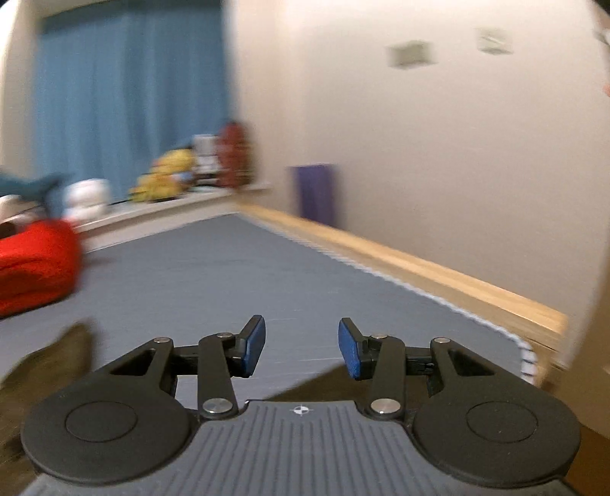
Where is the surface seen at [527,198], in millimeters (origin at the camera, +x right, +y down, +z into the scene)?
(652, -174, 627)

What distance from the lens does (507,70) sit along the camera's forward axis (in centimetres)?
53.9

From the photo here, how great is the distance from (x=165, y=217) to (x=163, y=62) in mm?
1275

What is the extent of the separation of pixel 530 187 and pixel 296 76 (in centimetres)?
127.7

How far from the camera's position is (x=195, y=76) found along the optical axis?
1.69 meters

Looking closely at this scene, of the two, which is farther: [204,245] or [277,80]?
[277,80]

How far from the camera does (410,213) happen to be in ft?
3.40

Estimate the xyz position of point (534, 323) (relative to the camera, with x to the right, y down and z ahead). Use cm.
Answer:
(37.7, 10.6, 34.4)

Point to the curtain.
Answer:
(130, 95)

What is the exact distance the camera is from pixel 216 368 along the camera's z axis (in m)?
0.08

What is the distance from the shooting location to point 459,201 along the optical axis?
843mm

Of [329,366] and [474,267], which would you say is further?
[474,267]

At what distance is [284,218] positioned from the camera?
43.77 inches

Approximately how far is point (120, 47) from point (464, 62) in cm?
218.7

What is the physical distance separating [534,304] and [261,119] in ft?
4.90

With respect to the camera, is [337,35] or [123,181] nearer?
[337,35]

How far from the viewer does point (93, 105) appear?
4.624 ft

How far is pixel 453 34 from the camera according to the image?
2.046ft
